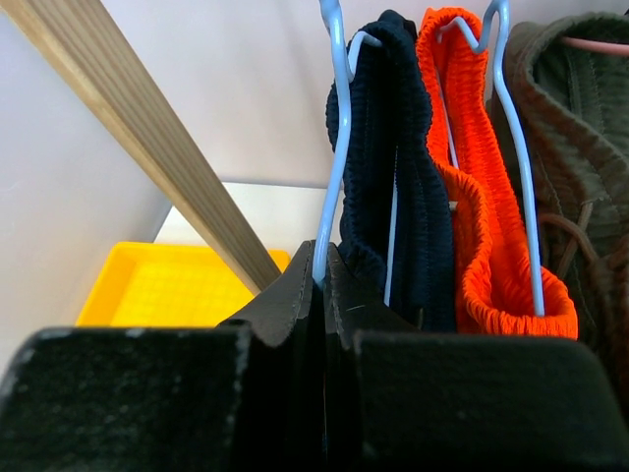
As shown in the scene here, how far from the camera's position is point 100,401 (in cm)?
3.9

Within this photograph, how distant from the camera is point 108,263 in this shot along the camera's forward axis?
729 mm

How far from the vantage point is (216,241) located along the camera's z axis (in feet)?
1.153

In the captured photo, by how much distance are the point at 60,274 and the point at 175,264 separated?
0.195 meters

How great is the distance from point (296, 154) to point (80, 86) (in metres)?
0.441

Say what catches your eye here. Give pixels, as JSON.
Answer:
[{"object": "navy shorts", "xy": [397, 147]}, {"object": "light-blue hanger", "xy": [337, 147]}]

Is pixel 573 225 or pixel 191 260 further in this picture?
pixel 191 260

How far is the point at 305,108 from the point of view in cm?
55.9

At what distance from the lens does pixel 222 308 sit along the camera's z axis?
0.673m

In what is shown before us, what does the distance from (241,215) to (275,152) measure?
0.945 feet

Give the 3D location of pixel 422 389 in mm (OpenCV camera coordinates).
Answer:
(11, 17, 39)

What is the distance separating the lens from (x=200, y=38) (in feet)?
1.658

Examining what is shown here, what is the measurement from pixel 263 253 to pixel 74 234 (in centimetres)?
45.0

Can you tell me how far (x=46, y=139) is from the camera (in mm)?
631

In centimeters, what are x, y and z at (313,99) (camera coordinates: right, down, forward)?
(-0.5, -18.7, 54.3)

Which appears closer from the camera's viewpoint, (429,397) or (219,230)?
(429,397)

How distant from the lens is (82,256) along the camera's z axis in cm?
70.0

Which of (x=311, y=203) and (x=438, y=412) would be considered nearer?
(x=438, y=412)
